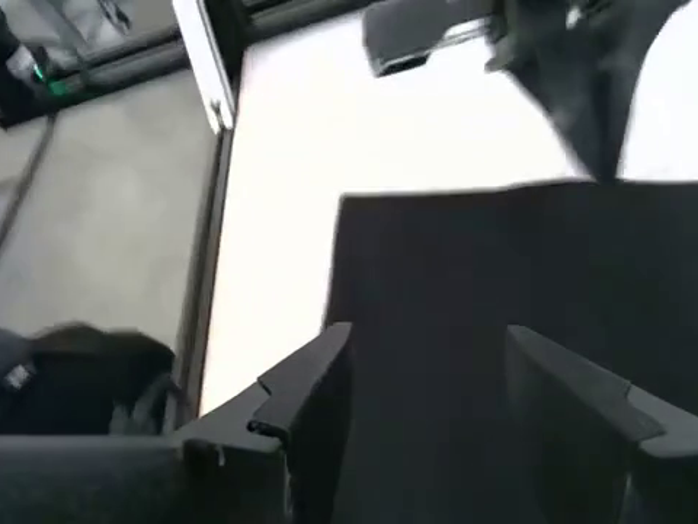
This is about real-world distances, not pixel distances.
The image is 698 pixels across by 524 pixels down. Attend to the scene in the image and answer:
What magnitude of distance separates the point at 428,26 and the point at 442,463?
19.1cm

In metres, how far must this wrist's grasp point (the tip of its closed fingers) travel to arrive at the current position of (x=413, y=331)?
0.155

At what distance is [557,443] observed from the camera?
0.076 m

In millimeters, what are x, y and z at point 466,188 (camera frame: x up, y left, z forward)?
(48, -76, 302)

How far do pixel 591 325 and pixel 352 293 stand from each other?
0.437ft

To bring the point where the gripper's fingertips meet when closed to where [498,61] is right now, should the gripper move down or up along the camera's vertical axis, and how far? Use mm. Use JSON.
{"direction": "up", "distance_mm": 111}

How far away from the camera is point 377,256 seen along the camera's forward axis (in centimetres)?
29.6

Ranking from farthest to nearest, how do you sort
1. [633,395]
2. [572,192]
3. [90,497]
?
[572,192], [633,395], [90,497]

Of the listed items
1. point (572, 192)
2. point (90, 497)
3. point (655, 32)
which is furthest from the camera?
point (572, 192)

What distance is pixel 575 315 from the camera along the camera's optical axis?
0.234 meters

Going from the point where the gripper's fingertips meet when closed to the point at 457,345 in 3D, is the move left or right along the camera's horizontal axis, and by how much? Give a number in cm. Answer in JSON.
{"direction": "right", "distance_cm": 4.0}

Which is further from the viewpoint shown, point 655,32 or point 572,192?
point 572,192

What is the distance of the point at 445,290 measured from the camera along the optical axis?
0.878 feet

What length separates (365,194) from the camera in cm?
32.8

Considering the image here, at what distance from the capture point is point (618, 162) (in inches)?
8.25

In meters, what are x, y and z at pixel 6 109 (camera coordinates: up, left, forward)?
(0.153, 0.343, 0.493)

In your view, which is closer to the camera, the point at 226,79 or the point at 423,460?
the point at 423,460

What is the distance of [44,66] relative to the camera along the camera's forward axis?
0.487 m

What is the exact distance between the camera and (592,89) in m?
0.201

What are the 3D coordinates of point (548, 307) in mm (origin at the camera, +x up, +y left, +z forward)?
(-24, -105, 241)

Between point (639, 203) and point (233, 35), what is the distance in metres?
0.370

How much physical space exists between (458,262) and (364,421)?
0.105 metres

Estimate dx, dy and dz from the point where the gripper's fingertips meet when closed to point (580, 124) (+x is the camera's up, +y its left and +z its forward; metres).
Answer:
(0.081, -0.087, 0.098)

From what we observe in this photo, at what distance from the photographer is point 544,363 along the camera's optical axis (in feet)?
0.264

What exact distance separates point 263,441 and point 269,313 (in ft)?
0.790

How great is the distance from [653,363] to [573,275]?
0.190ft

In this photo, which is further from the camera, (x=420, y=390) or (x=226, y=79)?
(x=226, y=79)
